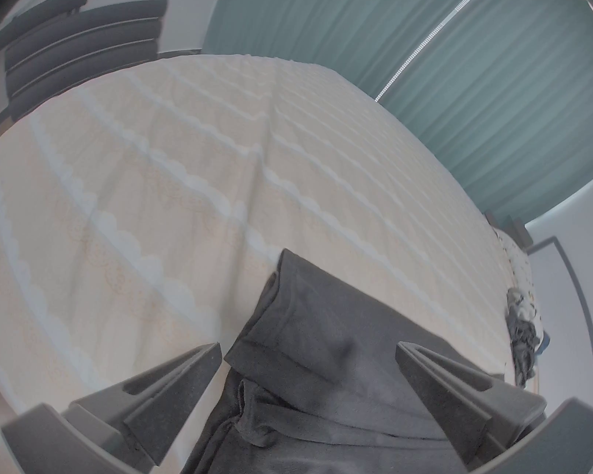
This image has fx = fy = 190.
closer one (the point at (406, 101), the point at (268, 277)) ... point at (268, 277)
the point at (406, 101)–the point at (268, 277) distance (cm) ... 158.7
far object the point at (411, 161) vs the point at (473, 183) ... point at (473, 183)
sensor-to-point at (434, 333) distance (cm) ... 19.3
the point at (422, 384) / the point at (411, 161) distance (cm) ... 65.5
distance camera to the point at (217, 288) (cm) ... 12.2
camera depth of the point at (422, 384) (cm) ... 5.5
